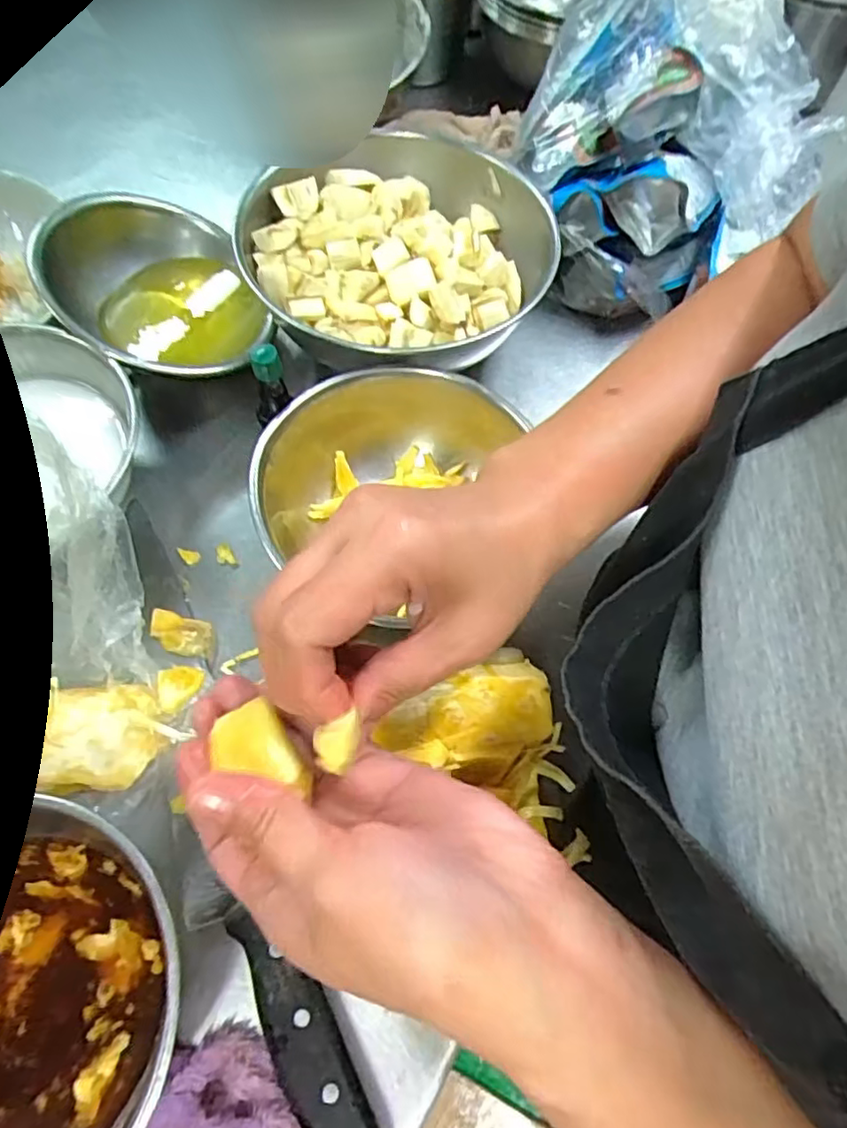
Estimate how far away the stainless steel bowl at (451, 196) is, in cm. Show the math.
Edge pixels: (235, 251), (561, 251)
Real span ≈ 24.0 cm
Apparent span = 561 - 235 = 326 px
Focal length ≈ 630 px
Distance from the camera = focal length · real span / apparent span = 630 · 24.0 / 326 = 46.4 cm
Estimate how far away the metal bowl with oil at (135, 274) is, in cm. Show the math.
Edge pixels: (35, 227), (249, 358)
Real span ≈ 18.2 cm
Apparent span = √((249 - 35)² + (358 - 227)²) = 251 px
Distance from the camera = focal length · real span / apparent span = 630 · 18.2 / 251 = 45.7 cm
